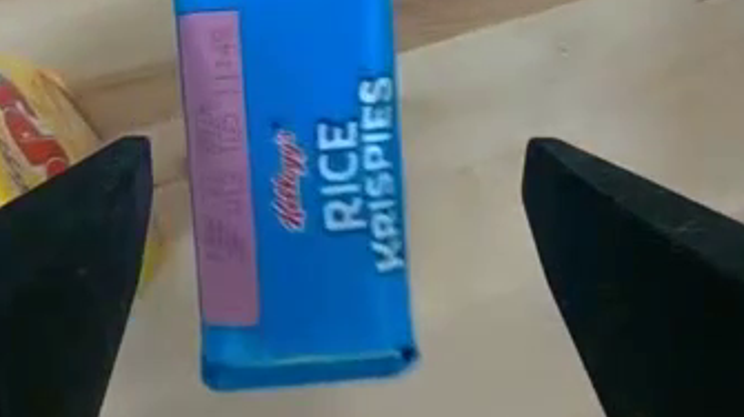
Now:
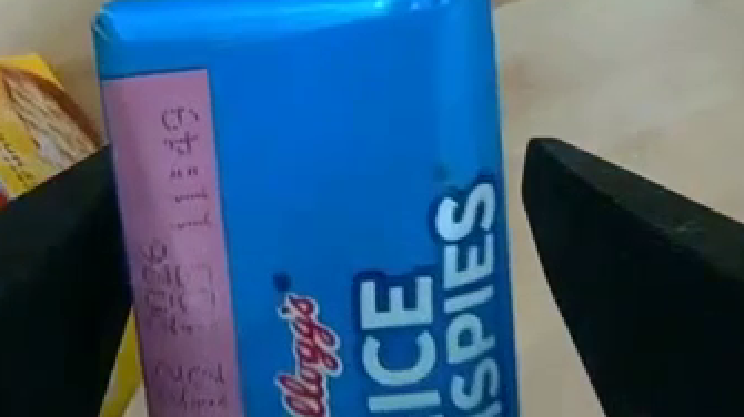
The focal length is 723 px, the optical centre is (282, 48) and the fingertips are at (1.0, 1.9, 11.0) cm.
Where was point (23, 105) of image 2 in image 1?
[55, 98]
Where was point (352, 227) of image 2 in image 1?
[314, 94]
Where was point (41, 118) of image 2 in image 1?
[67, 110]
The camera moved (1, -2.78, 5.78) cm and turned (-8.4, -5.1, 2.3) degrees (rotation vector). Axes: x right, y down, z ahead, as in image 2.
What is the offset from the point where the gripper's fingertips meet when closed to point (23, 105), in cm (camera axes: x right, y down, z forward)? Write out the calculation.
Same point in image 1: (55, 98)
Lens distortion: small
With the camera's turn undone = (55, 98) rotated by (8.4, 5.1, -2.3) degrees = (124, -1)
Shift in y = -1 - 105 = -106 px
Pixels from centre = -1 - 48 = -49 px
Depth = (focal length · move down - pixels from centre · move ahead) / shift = (723 · (-2.78) - (-49) · 5.78) / (-106) = (-2009.94 - (-283.22)) / (-106) = -1726.72 / (-106) = 16.3 cm
Right of the camera = (x - centre x) · depth / focal length = (23 - 282) · 16.3 / 723 = -5.8 cm
Down from the camera = (y - centre y) · depth / focal length = (105 - 48) · 16.3 / 723 = 1.3 cm
Offset = (right, down, depth) - fingertips = (-5.8, 1.3, 16.3) - (1.0, 1.9, 11.0) = (-6.8, -0.6, 5.3) cm
If I closed now, would that point be between the fingertips? no
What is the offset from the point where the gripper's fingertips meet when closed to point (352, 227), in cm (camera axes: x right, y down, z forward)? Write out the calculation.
Same point in image 1: (314, 94)
Lens distortion: small
With the camera's turn undone = (314, 94) rotated by (8.4, 5.1, -2.3) degrees = (379, -15)
Shift in y = -15 - 227 = -242 px
Pixels from centre = -15 - 48 = -63 px
Depth = (focal length · move down - pixels from centre · move ahead) / shift = (723 · (-2.78) - (-63) · 5.78) / (-242) = (-2009.94 - (-364.14)) / (-242) = -1645.8 / (-242) = 6.8 cm
Right of the camera = (x - centre x) · depth / focal length = (352 - 282) · 6.8 / 723 = 0.7 cm
Down from the camera = (y - centre y) · depth / focal length = (227 - 48) · 6.8 / 723 = 1.7 cm
Offset = (right, down, depth) - fingertips = (0.7, 1.7, 6.8) - (1.0, 1.9, 11.0) = (-0.3, -0.2, -4.2) cm
If I closed now, would that point be between the fingertips? maybe
